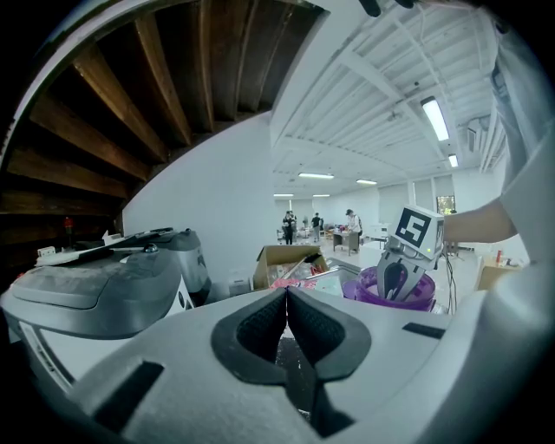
What's the depth of the spot at (245, 253) in this frame?
A: 2.1 meters
B: 3.1 meters
C: 1.4 meters
Answer: C
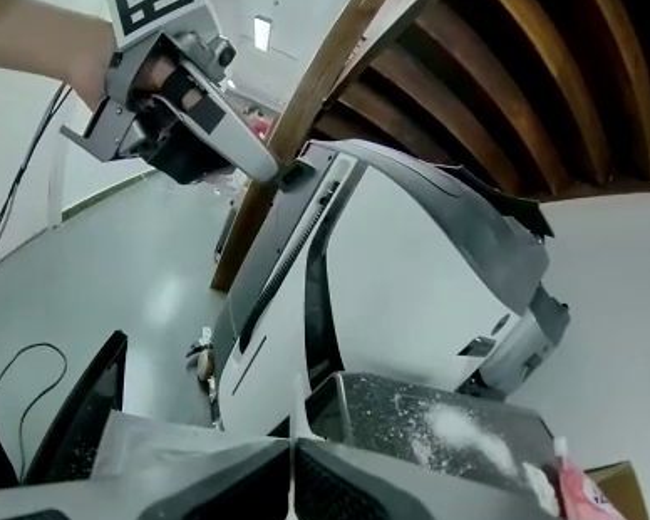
What's the depth of the spot at (278, 275) in this frame?
A: 0.6 meters
B: 1.2 meters
Answer: A
